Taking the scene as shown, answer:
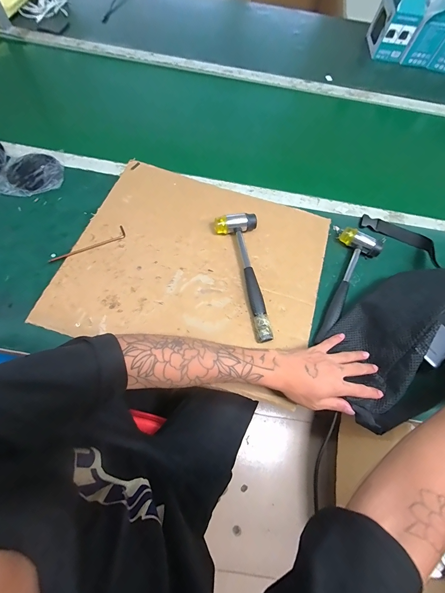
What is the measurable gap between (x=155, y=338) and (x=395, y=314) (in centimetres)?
36.4

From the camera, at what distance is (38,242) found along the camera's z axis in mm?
489

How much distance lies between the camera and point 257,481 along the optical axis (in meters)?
1.03

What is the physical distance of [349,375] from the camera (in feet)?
1.24

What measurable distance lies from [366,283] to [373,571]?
16.11 inches

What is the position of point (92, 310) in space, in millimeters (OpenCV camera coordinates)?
(-220, 24, 441)

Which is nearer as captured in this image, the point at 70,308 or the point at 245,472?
the point at 70,308

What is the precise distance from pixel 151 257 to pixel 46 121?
0.88 meters

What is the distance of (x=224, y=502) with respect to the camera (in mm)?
1014

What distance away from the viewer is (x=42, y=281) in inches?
18.12

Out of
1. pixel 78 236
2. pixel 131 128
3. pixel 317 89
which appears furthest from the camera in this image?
pixel 131 128

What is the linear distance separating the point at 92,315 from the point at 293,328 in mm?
342

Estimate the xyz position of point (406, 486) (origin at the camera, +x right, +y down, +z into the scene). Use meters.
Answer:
(0.195, 0.201, 0.278)

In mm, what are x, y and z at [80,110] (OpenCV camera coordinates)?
(-507, -665, 937)

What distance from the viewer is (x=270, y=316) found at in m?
0.46

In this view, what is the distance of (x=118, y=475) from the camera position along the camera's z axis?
384mm

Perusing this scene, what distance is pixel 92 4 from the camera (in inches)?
33.52

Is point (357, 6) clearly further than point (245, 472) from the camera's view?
Yes

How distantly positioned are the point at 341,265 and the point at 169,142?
2.812ft

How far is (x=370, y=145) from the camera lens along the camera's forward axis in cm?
100.0

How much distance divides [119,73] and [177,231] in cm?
72.1

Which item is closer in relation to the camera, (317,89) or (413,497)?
(413,497)

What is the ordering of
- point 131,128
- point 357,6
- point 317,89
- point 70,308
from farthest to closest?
point 357,6 → point 131,128 → point 317,89 → point 70,308
